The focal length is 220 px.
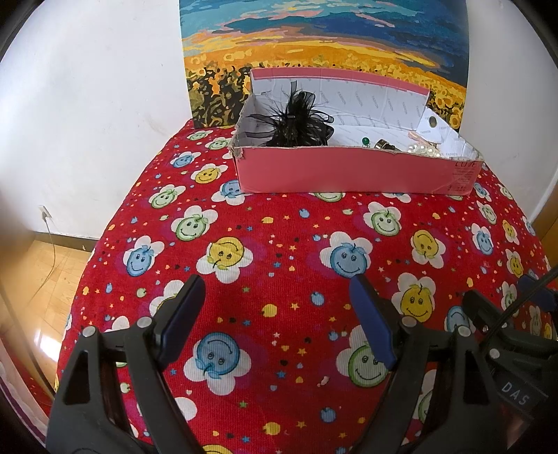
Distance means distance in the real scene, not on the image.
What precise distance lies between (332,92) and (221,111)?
0.569 feet

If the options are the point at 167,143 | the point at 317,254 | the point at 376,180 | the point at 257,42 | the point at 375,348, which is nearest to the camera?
the point at 375,348

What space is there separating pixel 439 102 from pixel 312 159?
0.312m

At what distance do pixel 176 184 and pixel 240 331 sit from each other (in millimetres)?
168

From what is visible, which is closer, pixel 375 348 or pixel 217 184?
pixel 375 348

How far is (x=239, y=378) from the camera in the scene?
9.5 centimetres

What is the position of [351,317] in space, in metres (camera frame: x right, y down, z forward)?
(0.046, 0.058, 0.116)

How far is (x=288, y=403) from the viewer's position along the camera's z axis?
0.084 meters

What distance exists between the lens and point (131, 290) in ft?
0.430

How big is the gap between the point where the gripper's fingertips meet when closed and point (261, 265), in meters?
0.018

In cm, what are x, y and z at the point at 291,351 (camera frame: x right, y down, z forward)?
(0.9, 7.2, 10.5)

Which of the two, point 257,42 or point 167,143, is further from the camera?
point 167,143

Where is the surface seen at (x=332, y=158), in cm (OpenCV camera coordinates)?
(4.5, -5.0, 15.9)

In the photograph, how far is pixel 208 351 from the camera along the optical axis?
0.346 feet

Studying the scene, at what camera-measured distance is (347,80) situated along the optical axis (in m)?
0.240

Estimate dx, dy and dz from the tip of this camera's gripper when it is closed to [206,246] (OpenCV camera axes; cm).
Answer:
(-5.2, -1.7, 2.6)

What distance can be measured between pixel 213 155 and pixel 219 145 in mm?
29

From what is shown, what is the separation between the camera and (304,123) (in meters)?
0.181

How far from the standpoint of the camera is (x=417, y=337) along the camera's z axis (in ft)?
0.190

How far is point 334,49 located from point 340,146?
21.0 centimetres

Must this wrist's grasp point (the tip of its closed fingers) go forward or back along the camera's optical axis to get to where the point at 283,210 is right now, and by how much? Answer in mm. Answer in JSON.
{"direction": "forward", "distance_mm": 47}

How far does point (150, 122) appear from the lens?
0.365m

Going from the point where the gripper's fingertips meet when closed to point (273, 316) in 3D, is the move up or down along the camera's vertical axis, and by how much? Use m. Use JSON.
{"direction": "down", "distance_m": 0.022}

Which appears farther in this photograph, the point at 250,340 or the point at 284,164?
the point at 284,164

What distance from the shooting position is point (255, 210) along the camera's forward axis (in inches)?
7.06

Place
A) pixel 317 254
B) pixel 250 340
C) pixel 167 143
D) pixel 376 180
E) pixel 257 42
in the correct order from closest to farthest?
pixel 250 340 < pixel 317 254 < pixel 376 180 < pixel 257 42 < pixel 167 143

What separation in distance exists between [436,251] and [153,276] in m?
0.225
